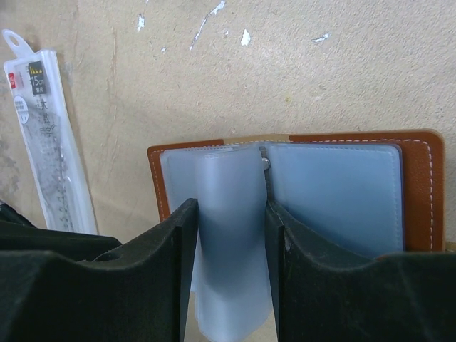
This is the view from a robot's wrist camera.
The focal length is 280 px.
If the gripper were to line up with the brown leather cover near (422,146), would it shift left or right?
Right
